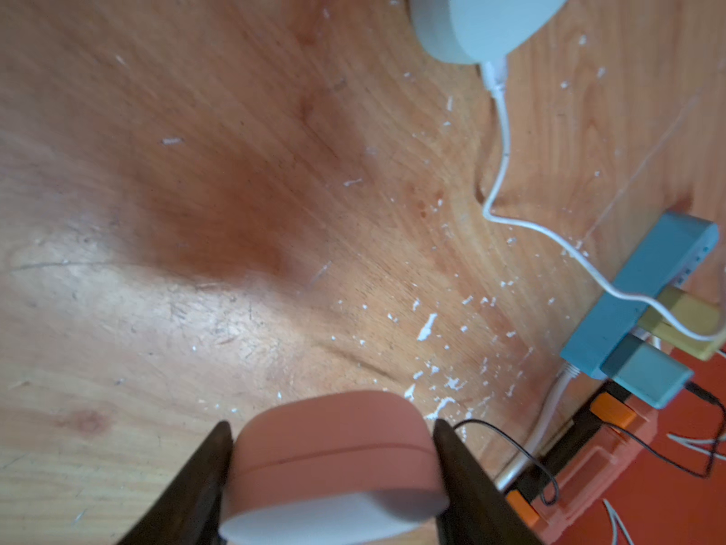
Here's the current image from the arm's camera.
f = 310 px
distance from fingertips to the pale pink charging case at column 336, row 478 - 0.031 metres
